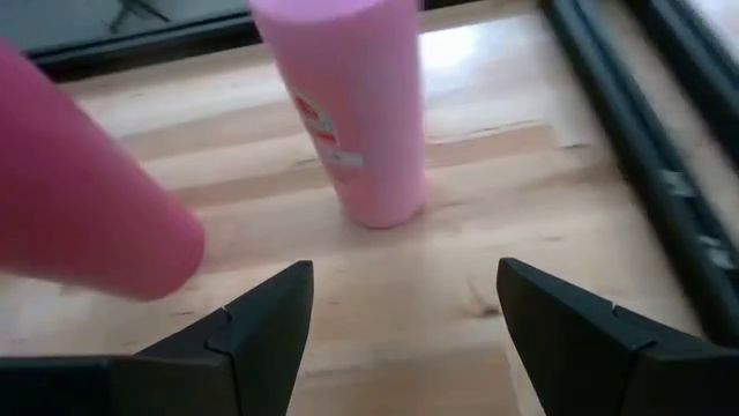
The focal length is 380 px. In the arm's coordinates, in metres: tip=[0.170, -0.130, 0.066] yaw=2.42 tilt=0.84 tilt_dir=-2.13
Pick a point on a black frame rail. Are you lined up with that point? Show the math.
Black frame rail: pixel (696, 243)
Going straight down, the gripper lands at: (429, 324)
Gap right in the image ≈ 0.129 m
Gap up in the image ≈ 0.032 m
Image right, in the arm's axes = (cos(yaw), sin(yaw)) = (cos(2.42), sin(2.42)) = (-0.751, 0.661)
Image up, in the arm's axes = (-sin(yaw), cos(yaw)) = (-0.661, -0.751)
Move = gap right × image right + gap up × image up = 0.129 × (-0.751, 0.661) + 0.032 × (-0.661, -0.751) = (-0.118, 0.061) m
Target = tip + move = (0.170, -0.130) + (-0.118, 0.061) = (0.052, -0.069) m
Length of the move = √((-0.118)² + 0.061²) = 0.133 m
Lined up (within 0.02 m)? 0.133 ≥ 0.02, so no
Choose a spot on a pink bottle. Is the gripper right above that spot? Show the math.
Pink bottle: pixel (342, 42)
Going straight down, the gripper lands at: (429, 324)
Gap right in the image ≈ -0.015 m
Gap up in the image ≈ 0.058 m
Image right, in the arm's axes = (cos(yaw), sin(yaw)) = (cos(2.42), sin(2.42)) = (-0.751, 0.661)
Image up, in the arm's axes = (-sin(yaw), cos(yaw)) = (-0.661, -0.751)
Move = gap right × image right + gap up × image up = -0.015 × (-0.751, 0.661) + 0.058 × (-0.661, -0.751) = (-0.027, -0.053) m
Target = tip + move = (0.170, -0.130) + (-0.027, -0.053) = (0.143, -0.183) m
Length of the move = √((-0.027)² + (-0.053)²) = 0.059 m
Lined up (within 0.02 m)? 0.059 ≥ 0.02, so no
